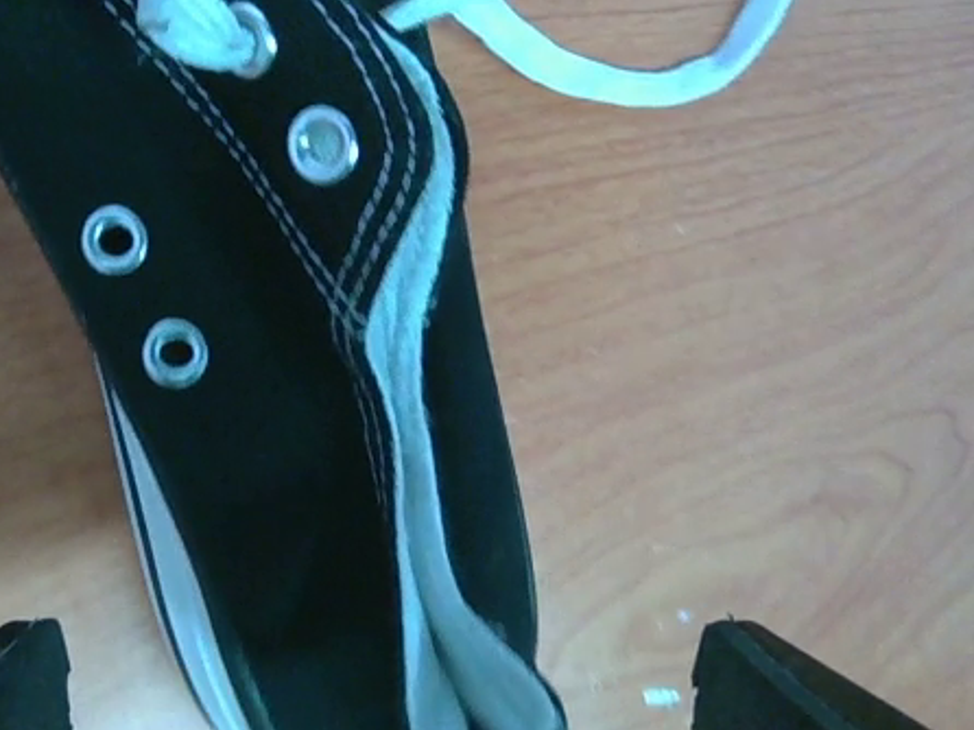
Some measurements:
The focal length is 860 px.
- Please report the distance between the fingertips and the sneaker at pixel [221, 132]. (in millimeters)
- 73 millimeters.
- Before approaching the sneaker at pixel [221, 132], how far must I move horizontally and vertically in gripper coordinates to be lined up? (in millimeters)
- 22 millimeters left, 51 millimeters up.
